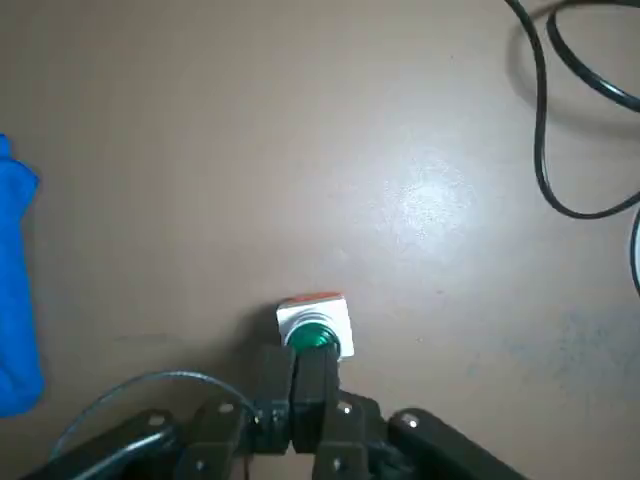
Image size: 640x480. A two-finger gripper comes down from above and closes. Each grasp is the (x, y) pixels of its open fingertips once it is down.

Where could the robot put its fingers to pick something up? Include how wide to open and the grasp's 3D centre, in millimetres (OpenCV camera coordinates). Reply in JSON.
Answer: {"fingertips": [[102, 374], [125, 406]], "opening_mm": 25, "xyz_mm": [-134, 94, 246]}

